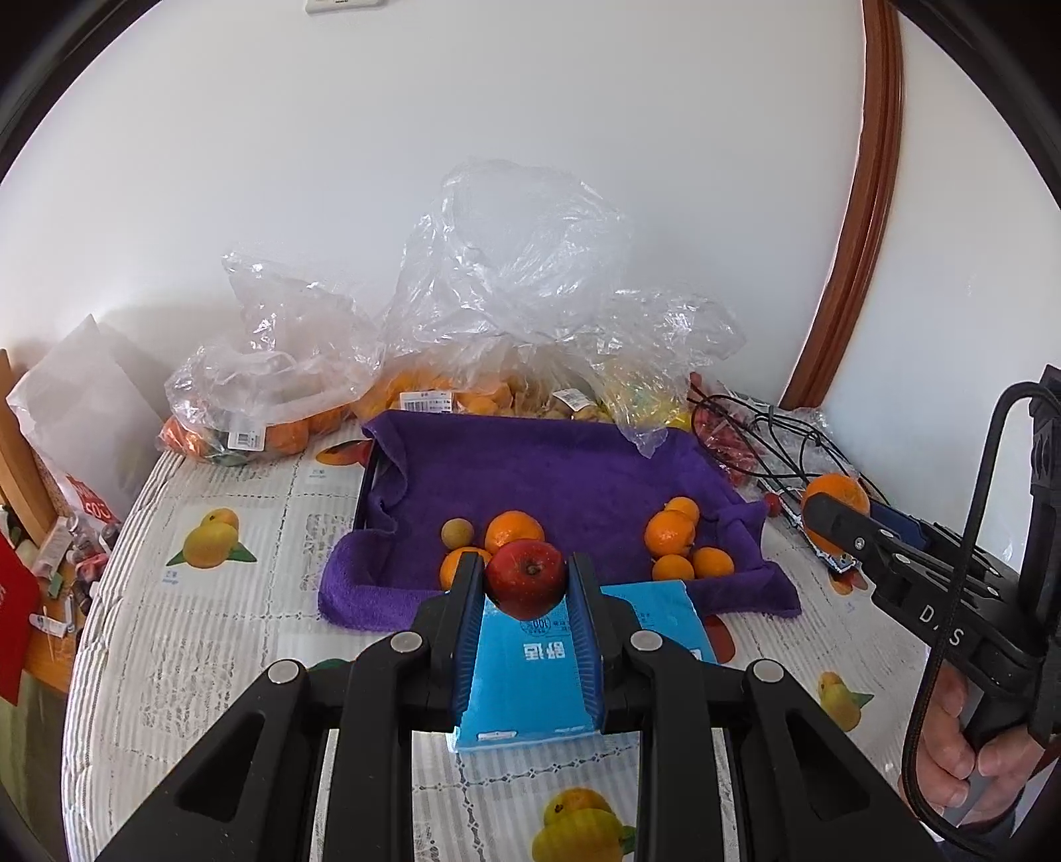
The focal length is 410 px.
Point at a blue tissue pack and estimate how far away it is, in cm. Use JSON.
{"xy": [531, 670], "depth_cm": 18.5}
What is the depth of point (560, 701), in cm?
17.5
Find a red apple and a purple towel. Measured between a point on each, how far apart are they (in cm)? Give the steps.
Red apple: at (526, 575), depth ≈ 11.0 cm
Purple towel: at (531, 478), depth ≈ 39.0 cm
Offset in the image plane ≈ 1.6 cm
Depth offset = 39.0 - 11.0 = 28.0 cm
Total distance = sqrt(offset in the image plane^2 + depth offset^2) = sqrt(1.6^2 + 28.0^2) = 28.0 cm
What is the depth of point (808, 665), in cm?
25.6
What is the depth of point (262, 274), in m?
0.23
